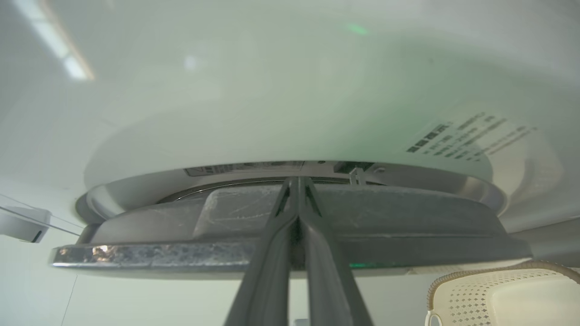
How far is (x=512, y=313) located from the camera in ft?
1.221
